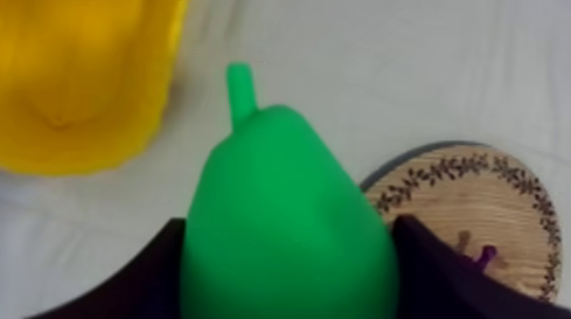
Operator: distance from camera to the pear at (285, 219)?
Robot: 11.6 cm.
